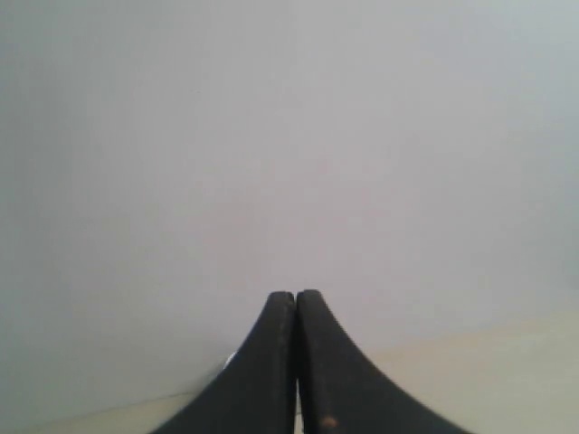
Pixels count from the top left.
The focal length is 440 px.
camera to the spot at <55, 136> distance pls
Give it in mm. 708 millimetres
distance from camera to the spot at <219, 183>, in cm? 72.8 centimetres
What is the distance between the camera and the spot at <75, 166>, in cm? 72.0 centimetres
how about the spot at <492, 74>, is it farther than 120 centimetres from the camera no
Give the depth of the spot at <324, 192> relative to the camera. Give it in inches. 28.7 inches
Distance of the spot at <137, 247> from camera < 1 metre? yes
